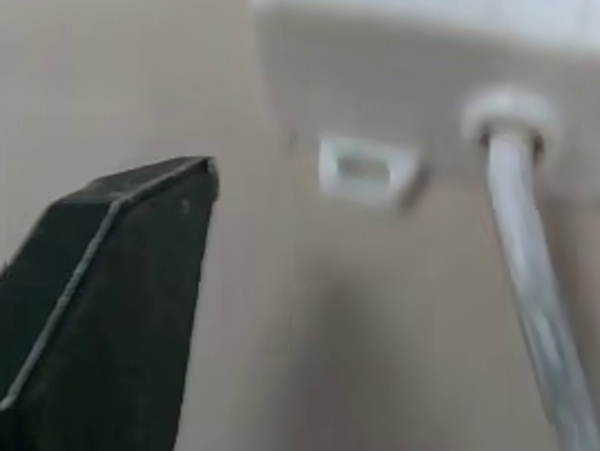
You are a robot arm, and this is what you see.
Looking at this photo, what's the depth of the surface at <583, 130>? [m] 0.12 m.
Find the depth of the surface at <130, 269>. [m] 0.08 m.
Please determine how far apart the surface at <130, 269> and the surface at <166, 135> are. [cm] 8 cm.
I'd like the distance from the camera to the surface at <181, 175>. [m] 0.10 m.
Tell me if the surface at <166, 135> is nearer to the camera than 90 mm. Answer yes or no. No.
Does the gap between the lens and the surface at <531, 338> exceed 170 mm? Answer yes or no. No.
